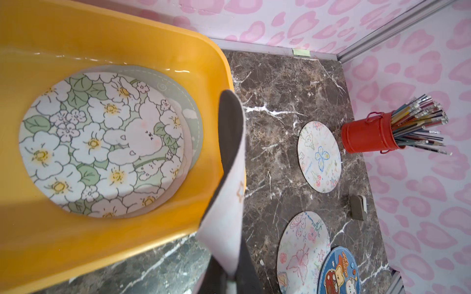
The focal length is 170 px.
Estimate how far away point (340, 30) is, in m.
0.454
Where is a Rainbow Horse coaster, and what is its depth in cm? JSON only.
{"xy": [339, 281], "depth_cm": 41.6}
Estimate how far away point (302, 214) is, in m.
0.384
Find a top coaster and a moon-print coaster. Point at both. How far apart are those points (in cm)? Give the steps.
Top coaster: pixel (102, 134), depth ≈ 21.1 cm
Moon-print coaster: pixel (318, 147), depth ≈ 44.2 cm
Gap across the image ≈ 39.9 cm
Depth gap = 44.2 − 21.1 = 23.1 cm
Total distance = √(gap across the image² + depth gap²) = √(39.9² + 23.1²) = 46.1 cm
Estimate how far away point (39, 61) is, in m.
0.201
